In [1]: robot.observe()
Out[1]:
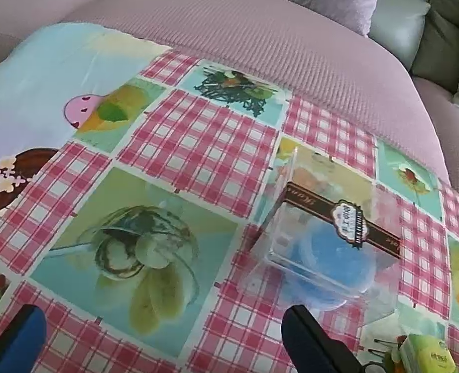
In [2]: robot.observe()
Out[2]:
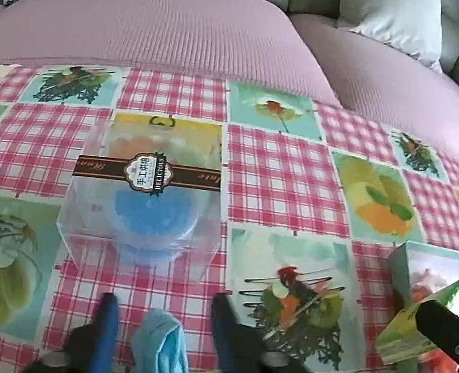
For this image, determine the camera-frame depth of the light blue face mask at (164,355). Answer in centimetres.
11.8cm
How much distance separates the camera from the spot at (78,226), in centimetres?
16.0cm
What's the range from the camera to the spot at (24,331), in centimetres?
15.6cm
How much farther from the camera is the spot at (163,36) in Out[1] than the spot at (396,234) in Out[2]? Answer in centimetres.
12.4cm
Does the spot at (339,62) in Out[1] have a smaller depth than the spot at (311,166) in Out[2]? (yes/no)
No
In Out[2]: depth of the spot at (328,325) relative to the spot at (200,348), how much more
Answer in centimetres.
3.2cm
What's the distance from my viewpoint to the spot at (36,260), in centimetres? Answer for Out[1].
17.7cm
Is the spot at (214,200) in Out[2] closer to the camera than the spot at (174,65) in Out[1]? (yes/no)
Yes
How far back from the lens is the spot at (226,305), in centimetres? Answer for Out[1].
19.8cm
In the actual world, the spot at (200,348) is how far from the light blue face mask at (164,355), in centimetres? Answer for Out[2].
7.8cm
